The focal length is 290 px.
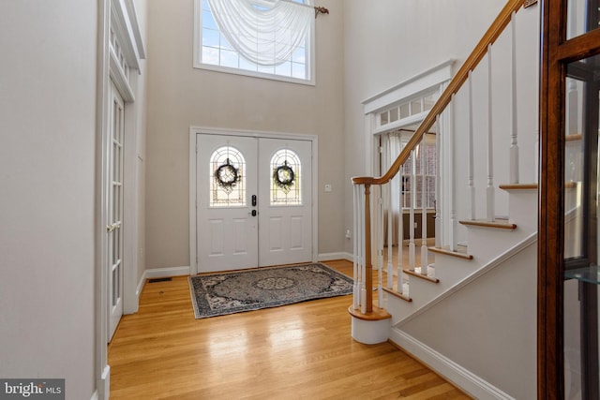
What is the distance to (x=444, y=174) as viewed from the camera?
3170 mm

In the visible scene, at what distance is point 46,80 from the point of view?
960 millimetres

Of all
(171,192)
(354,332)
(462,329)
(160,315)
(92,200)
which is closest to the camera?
(92,200)

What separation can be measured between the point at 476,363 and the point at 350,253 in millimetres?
3319

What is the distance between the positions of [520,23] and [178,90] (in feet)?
13.1

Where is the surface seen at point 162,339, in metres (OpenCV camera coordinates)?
(-1.10, 1.11, 2.34)

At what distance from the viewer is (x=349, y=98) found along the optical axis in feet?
16.4

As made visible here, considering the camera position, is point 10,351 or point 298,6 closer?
point 10,351

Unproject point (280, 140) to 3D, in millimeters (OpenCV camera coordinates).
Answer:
(-310, -968, 4730)

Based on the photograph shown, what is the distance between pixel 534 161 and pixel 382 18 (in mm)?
2993

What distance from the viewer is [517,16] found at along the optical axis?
2.47 metres

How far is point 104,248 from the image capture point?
1.58m

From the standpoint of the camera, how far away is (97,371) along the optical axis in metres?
1.51

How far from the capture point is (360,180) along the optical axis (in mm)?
2281

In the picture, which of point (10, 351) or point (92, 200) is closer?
point (10, 351)

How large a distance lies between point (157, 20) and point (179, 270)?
3505 millimetres

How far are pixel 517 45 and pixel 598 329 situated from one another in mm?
2576

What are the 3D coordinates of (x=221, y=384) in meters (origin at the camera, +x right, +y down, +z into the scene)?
(-0.47, 1.12, 1.78)

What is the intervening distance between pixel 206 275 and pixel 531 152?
154 inches

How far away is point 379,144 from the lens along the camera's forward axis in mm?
4598

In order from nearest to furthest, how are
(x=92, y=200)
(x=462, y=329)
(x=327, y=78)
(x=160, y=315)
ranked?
(x=92, y=200) < (x=462, y=329) < (x=160, y=315) < (x=327, y=78)

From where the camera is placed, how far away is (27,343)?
0.85 meters
